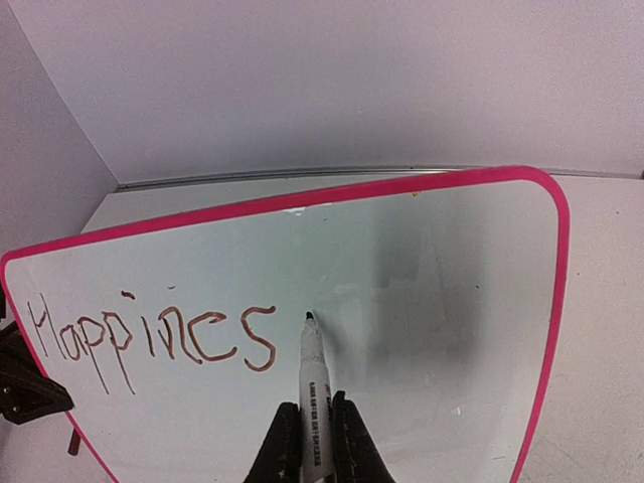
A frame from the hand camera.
> What is the distance between the camera and the board near column 433, row 292 in centimetres?
14.2 cm.
> The white marker near column 314, row 386 — depth in centimetres?
9.7 cm.
> Distance, point column 540, row 34 to point column 234, row 54 in centimetres?
43.7 cm.
> Between the white marker near column 314, row 386 and the board near column 433, row 292, what's the distance in centimetres?
7.2 cm.
